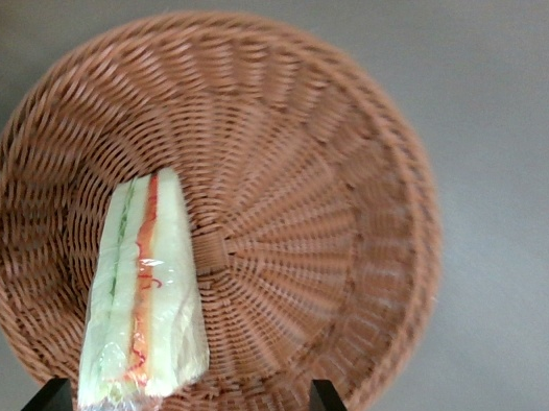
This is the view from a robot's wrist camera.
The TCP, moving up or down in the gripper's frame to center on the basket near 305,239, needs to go 4.3 centimeters up.
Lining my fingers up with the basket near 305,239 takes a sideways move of 7.1 centimeters right.
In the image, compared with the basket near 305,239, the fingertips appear lower.
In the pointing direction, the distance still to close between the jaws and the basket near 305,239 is 13.3 centimeters.
